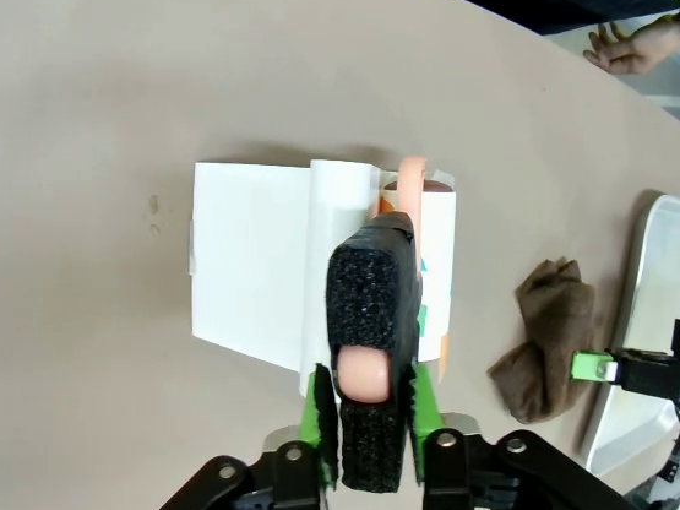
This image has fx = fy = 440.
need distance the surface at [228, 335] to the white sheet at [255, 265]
0.05 m.
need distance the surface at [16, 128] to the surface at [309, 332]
0.20 m.
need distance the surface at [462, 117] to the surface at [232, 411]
0.27 m.
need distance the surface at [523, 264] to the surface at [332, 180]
0.24 m.
